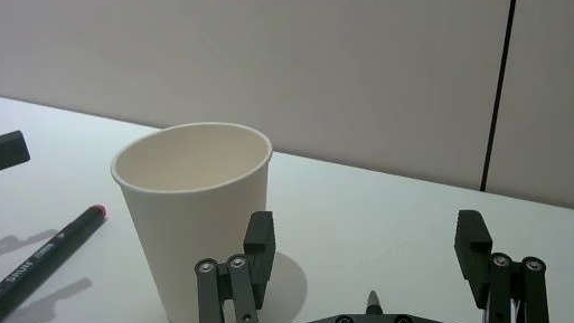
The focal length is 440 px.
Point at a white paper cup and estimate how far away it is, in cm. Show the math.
Position in the image: (193, 214)
Edges: (142, 246), (265, 199)
Size in the image = sqrt((265 - 142)**2 + (246 - 199)**2) = 132 px
True size ~ 7.2 cm
Distance = focal length * true size / size in the image = 440 * 7.2 / 132 = 24.0 cm
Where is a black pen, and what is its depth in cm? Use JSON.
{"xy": [3, 298], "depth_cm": 28.0}
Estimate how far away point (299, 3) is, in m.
0.43
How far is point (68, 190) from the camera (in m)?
0.42
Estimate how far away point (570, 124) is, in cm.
38.6
